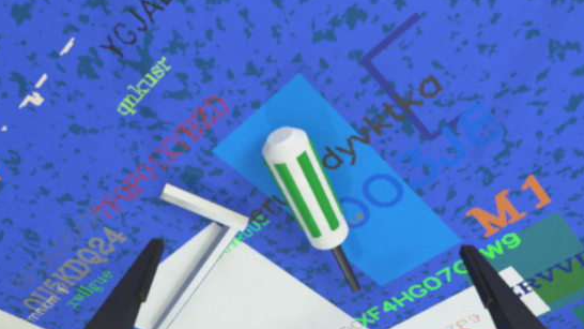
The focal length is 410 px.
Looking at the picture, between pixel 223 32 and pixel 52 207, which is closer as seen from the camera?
pixel 223 32

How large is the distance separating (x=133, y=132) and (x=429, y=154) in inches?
3.76

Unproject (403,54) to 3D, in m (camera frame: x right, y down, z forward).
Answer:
(0.031, -0.031, 0.116)

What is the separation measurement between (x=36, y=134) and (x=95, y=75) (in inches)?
1.16

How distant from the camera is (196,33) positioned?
11.0 centimetres

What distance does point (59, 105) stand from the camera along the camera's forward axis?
0.12 m

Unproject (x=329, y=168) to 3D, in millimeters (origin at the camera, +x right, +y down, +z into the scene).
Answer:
(13, 1, 137)

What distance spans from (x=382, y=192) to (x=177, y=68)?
0.261ft

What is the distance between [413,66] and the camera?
118mm

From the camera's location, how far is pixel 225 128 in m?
0.13

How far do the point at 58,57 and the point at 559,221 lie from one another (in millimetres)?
179

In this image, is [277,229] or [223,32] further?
[277,229]

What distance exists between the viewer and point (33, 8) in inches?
4.10

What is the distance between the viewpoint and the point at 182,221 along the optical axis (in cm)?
14.7

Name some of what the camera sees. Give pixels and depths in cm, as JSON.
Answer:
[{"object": "hex key", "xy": [208, 258], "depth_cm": 15.2}, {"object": "screwdriver", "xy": [308, 193], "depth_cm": 12.4}]

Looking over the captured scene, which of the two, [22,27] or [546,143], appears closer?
[22,27]

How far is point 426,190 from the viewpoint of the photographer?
14.5cm

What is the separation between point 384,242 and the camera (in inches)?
6.25
